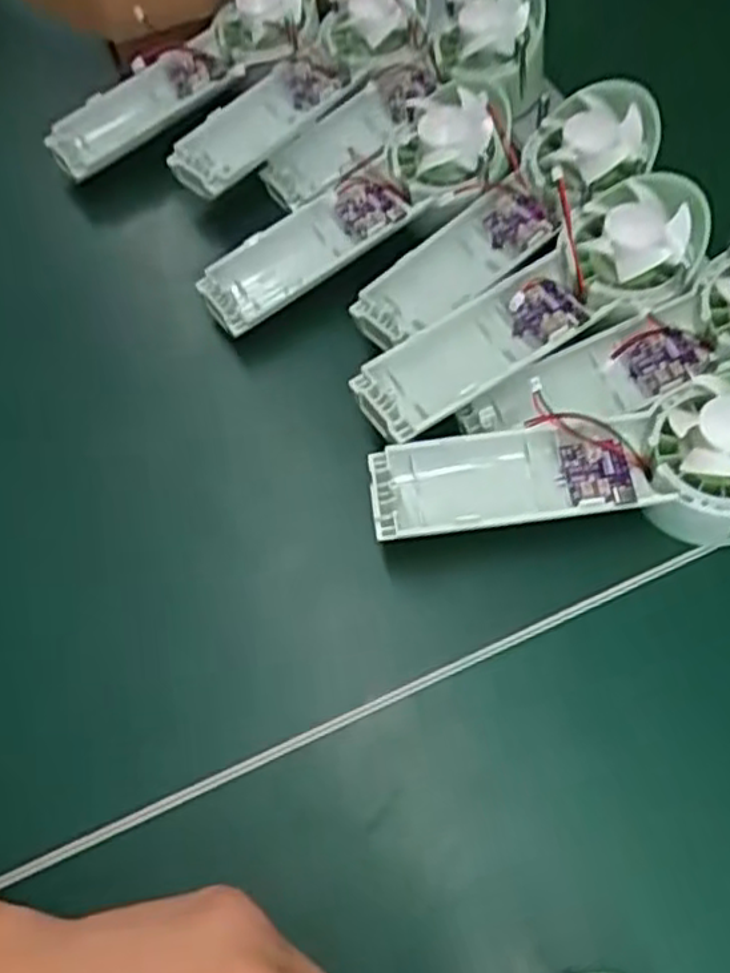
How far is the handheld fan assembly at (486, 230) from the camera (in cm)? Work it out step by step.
Opposite edges: (354, 323), (654, 99)
True size ≈ 17.8 cm
Size in pixels = √((654 − 354)² + (323 − 99)²) = 374 px
Focal length ≈ 840 px
Depth = focal length × true size ÷ size in pixels = 840 × 17.8 ÷ 374 = 40.0 cm
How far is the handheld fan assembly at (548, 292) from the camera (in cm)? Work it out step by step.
Opposite edges: (360, 410), (707, 201)
True size ≈ 18.2 cm
Size in pixels = √((707 − 360)² + (410 − 201)²) = 405 px
Depth = focal length × true size ÷ size in pixels = 840 × 18.2 ÷ 405 = 37.7 cm
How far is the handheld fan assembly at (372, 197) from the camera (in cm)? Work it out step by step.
Opposite edges: (200, 294), (510, 110)
True size ≈ 18.1 cm
Size in pixels = √((510 − 200)² + (294 − 110)²) = 360 px
Depth = focal length × true size ÷ size in pixels = 840 × 18.1 ÷ 360 = 42.2 cm
